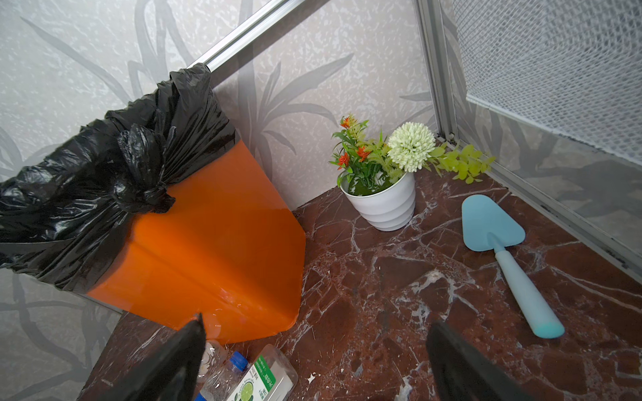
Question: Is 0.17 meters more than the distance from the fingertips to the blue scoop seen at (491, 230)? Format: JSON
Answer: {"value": false}

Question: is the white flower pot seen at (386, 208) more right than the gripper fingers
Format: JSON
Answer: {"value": true}

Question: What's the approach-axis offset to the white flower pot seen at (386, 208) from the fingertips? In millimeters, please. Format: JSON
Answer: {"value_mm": 273}

